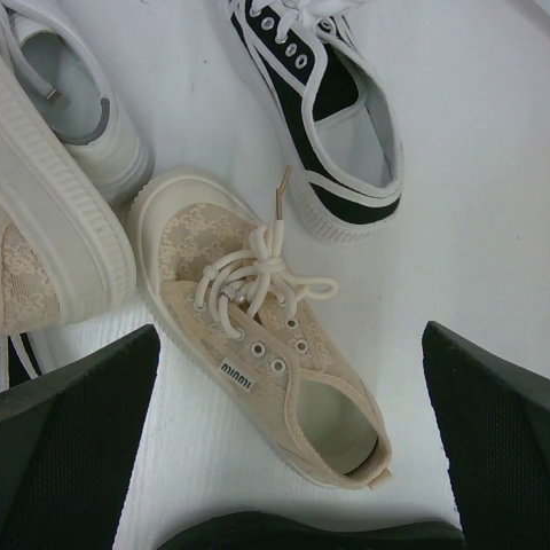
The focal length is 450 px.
Question: An arrow in the image starts at the white sneaker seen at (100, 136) and ends at the beige shoe seen at (222, 292). Ignoring vertical movement, which way does it point, left or right?
Answer: Right.

Question: Which word, left or right, makes 'the beige shoe seen at (222, 292) is not to the ___ of the gripper' true from the camera's view?
Answer: Right.

Question: In standard image coordinates, where y grows downward, which of the beige shoe seen at (222, 292) or the white sneaker has the smaller y value?
Answer: The white sneaker.

Question: Where should a text box go to avoid covering the white sneaker, right or left?
Answer: Right.

